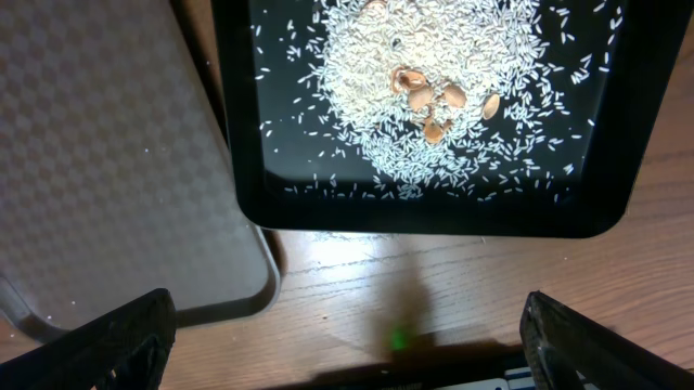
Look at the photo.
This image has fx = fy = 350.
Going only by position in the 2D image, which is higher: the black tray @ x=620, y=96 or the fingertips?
In the 2D image, the black tray @ x=620, y=96 appears higher than the fingertips.
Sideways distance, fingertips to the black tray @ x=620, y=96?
0.187 m to the right to line up with the black tray @ x=620, y=96.
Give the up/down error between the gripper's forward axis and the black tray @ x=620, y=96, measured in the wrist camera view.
0.033 m up.
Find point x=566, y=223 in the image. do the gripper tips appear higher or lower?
The gripper tips are lower in the image.
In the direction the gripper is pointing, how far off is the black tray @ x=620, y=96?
Approx. 0.172 m.
